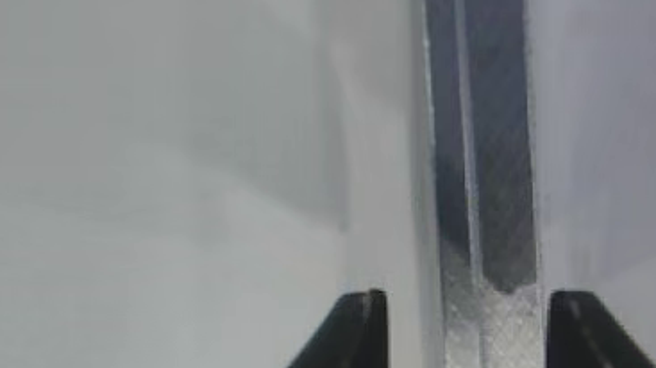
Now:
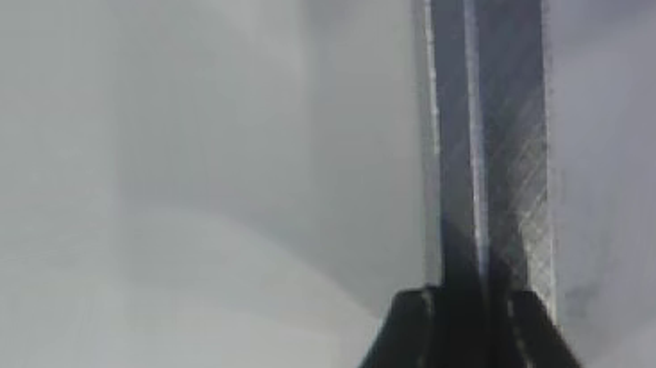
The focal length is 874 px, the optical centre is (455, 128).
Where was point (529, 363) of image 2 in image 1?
on the gripper
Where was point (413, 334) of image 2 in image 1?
on the gripper
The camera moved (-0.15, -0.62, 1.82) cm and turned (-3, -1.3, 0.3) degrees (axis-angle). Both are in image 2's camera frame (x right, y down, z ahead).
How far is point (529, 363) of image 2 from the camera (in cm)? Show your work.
Match in image 1: it moves with the camera, so can't triangulate
Depth ≈ 9.5 cm
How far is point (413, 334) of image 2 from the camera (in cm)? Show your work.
Match in image 1: it moves with the camera, so can't triangulate
Depth ≈ 10.0 cm
